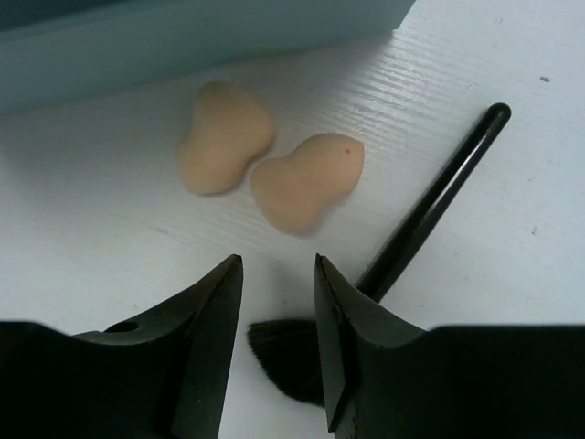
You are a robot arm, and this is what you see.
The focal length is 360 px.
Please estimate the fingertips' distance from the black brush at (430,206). roughly 83mm
